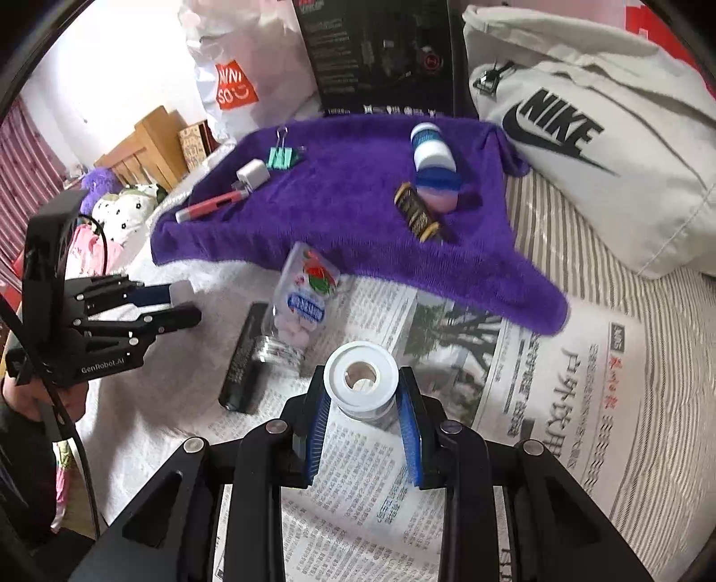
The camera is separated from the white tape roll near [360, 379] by 11.3 cm.
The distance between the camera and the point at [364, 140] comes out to 28.9 cm.
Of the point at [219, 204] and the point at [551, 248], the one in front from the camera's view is the point at [551, 248].
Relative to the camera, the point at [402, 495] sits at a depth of 11.7 cm.
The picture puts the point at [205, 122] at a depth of 57.4 cm.
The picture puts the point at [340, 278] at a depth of 19.8 cm.
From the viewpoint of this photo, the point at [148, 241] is 29.7 cm away.
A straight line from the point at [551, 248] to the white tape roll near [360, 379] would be 18.5 cm long.
